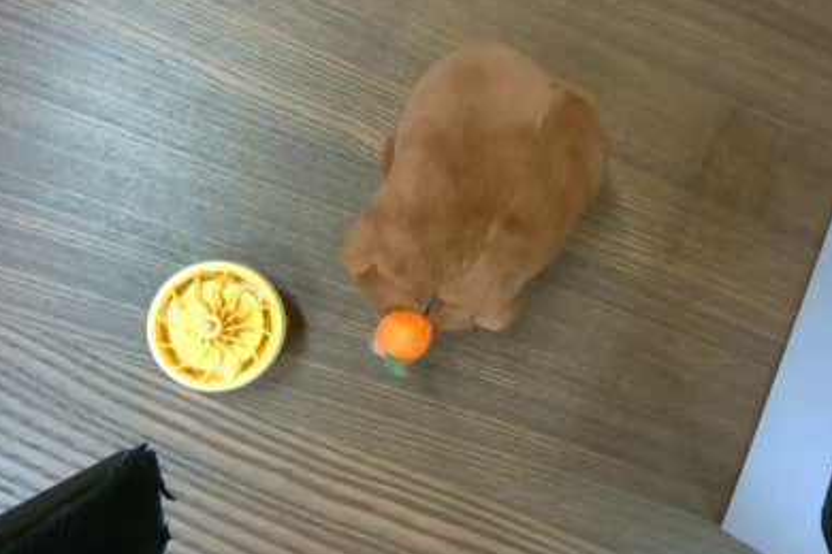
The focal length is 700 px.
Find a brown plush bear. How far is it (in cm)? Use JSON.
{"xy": [493, 150], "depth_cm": 23.1}
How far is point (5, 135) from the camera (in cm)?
28.3
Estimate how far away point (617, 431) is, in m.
0.32
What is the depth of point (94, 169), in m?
0.29
